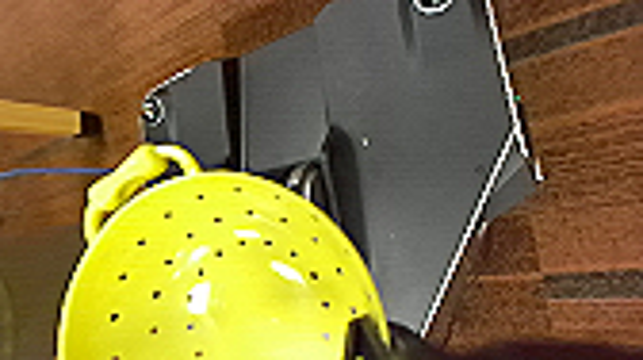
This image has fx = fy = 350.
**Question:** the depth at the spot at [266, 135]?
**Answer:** 59.9 centimeters

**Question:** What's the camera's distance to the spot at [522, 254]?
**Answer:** 62.9 centimeters

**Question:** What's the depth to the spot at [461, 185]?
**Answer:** 39.3 centimeters

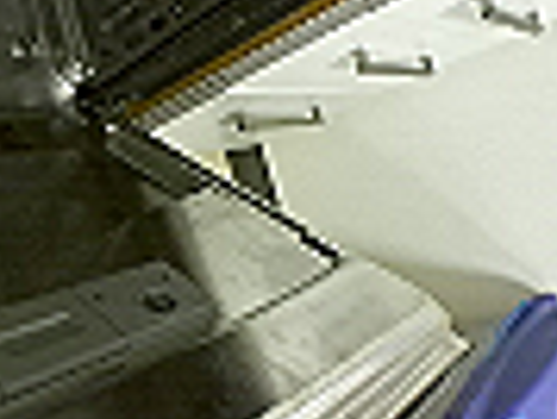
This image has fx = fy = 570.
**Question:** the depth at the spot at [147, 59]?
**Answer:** 81.9 centimeters

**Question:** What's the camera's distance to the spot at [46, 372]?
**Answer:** 34.3 centimeters

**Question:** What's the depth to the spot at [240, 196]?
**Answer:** 69.1 centimeters

